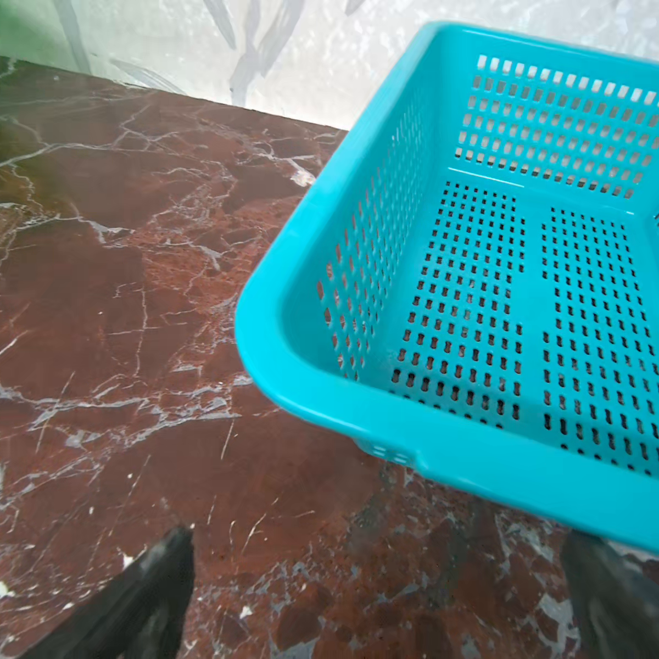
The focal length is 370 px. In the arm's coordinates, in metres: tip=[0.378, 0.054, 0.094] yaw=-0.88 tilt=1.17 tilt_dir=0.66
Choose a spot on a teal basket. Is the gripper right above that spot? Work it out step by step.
Teal basket: at (580, 289)
Going straight down, the gripper lands at: (353, 596)
Error right in the picture ≈ 0.162 m
Error up in the picture ≈ 0.175 m
Picture right, in the arm's axes = (cos(yaw), sin(yaw)) = (cos(-0.88), sin(-0.88)) = (0.637, -0.771)
Picture up, in the arm's axes = (-sin(yaw), cos(yaw)) = (0.771, 0.637)
Move = error right × picture right + error up × picture up = 0.162 × (0.637, -0.771) + 0.175 × (0.771, 0.637) = (0.238, -0.013) m
New position = tip + move = (0.378, 0.054) + (0.238, -0.013) = (0.616, 0.041) m
Distance to move = √(0.238² + (-0.013)²) = 0.238 m
Lined up (within 0.02 m)? 0.238 ≥ 0.02, so no
